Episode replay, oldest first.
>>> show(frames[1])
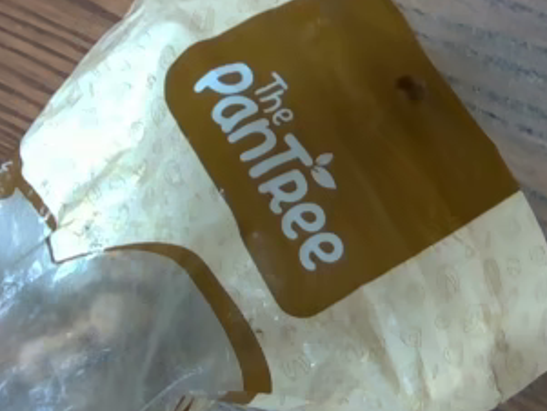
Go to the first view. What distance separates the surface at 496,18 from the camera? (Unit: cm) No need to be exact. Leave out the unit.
16
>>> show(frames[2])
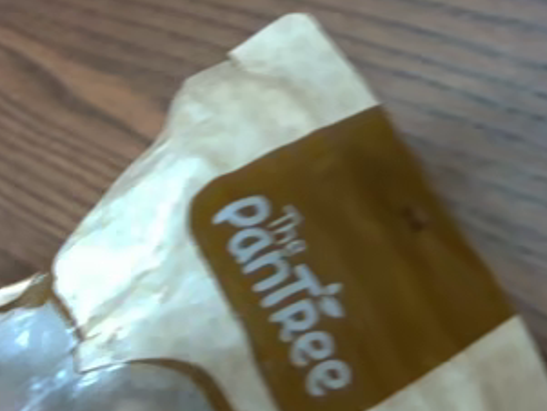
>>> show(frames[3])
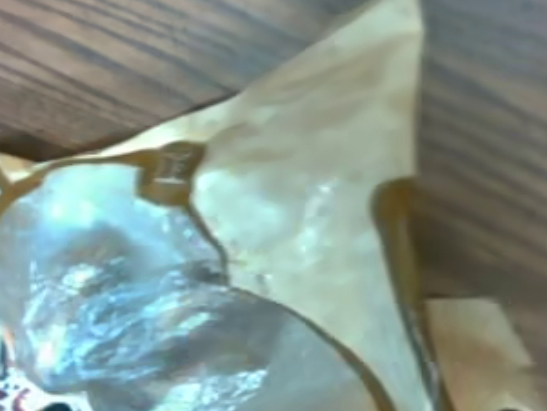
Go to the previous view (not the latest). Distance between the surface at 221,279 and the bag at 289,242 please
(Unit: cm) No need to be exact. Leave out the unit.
2
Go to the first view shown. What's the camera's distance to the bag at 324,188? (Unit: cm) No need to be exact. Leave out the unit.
13
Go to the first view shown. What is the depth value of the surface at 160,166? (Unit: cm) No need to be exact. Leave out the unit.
14
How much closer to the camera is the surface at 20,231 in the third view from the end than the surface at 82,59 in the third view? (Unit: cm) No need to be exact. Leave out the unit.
3
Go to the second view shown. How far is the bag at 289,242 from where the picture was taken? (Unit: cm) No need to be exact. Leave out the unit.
15
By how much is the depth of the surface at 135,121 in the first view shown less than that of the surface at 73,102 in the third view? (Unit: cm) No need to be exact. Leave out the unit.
5
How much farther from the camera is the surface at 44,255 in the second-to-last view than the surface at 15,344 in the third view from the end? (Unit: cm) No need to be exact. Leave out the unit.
5
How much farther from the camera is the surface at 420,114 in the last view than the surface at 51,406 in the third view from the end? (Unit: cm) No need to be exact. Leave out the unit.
3
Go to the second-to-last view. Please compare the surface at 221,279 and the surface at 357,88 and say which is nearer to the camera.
surface at 221,279
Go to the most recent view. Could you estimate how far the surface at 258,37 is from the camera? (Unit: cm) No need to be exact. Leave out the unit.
18
